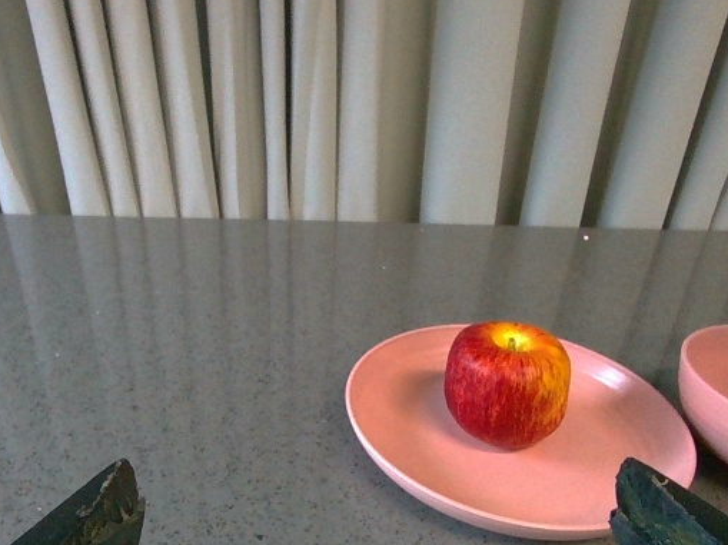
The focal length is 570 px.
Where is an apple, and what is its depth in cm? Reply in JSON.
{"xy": [508, 368], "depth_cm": 30.3}
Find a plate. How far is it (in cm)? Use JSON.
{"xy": [549, 489], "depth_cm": 30.9}
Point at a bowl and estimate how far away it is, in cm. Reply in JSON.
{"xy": [727, 359], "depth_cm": 37.1}
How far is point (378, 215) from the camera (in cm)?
74.4
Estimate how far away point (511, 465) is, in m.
0.33
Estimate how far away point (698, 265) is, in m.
0.63
